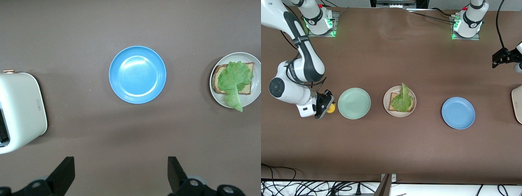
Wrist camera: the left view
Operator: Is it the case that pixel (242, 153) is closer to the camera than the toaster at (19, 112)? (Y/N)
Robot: N
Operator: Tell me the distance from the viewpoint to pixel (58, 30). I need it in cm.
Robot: about 54.1 centimeters
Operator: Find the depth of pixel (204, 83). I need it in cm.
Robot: about 57.9 centimeters
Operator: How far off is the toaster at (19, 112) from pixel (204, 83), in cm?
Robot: about 60.8 centimeters
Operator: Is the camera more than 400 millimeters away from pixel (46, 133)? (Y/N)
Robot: Y
